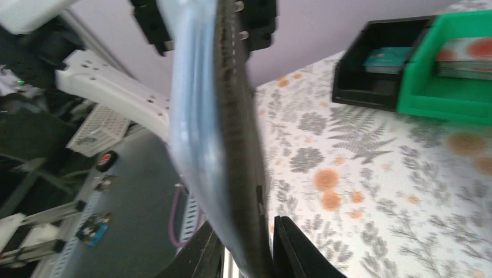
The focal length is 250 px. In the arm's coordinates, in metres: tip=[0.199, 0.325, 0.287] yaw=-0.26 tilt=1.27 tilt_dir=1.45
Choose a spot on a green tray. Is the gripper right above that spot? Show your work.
Green tray: pixel (449, 104)
Going straight down, the gripper lands: below the picture
Error right in the picture ≈ 0.198 m
Error up in the picture ≈ 0.241 m
Picture right, in the arm's axes = (cos(yaw), sin(yaw)) = (cos(-0.26), sin(-0.26)) = (0.966, -0.257)
Picture up, in the arm's axes = (-sin(yaw), cos(yaw)) = (0.257, 0.966)
Move = error right × picture right + error up × picture up = 0.198 × (0.966, -0.257) + 0.241 × (0.257, 0.966) = (0.253, 0.182) m
Goal = tip + move = (0.199, 0.325) + (0.253, 0.182) = (0.452, 0.507) m
Length of the move = √(0.253² + 0.182²) = 0.312 m
Lined up (within 0.02 m)? 0.312 ≥ 0.02, so no
